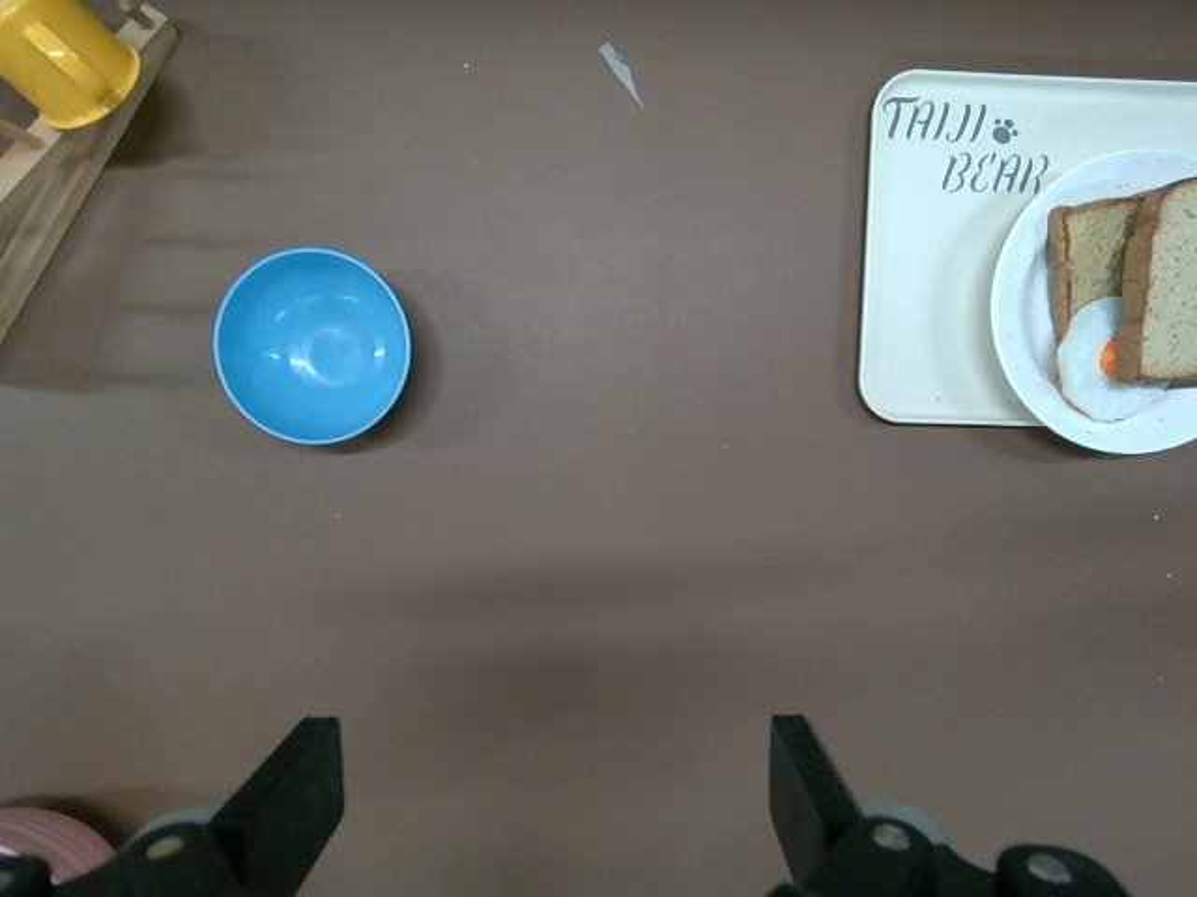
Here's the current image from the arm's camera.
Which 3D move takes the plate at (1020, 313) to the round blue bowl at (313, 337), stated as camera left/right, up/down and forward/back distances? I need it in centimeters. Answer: 54.0 to the left, then 2.4 down, then 2.7 back
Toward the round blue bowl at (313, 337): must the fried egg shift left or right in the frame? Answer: left
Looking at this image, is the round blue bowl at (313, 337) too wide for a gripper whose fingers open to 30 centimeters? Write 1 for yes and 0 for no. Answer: 0
